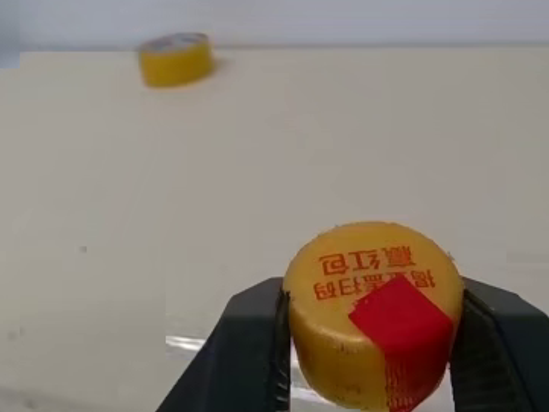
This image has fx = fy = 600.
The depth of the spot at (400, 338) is 7.9 centimeters.
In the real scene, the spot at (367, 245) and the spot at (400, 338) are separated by 1.9 centimeters, point to point.
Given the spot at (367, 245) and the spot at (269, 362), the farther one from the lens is the spot at (367, 245).
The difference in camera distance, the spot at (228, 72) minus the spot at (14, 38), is -22.5 centimeters.
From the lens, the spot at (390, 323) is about 8.1 centimeters away.
